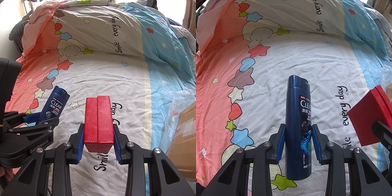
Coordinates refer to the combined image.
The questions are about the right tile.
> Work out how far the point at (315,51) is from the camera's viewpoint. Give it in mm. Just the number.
297
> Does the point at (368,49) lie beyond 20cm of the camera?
Yes.
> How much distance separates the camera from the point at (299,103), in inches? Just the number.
4.3
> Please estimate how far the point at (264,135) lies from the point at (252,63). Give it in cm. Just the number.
22.6
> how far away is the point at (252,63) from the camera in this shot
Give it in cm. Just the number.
27.2
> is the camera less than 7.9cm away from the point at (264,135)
No.
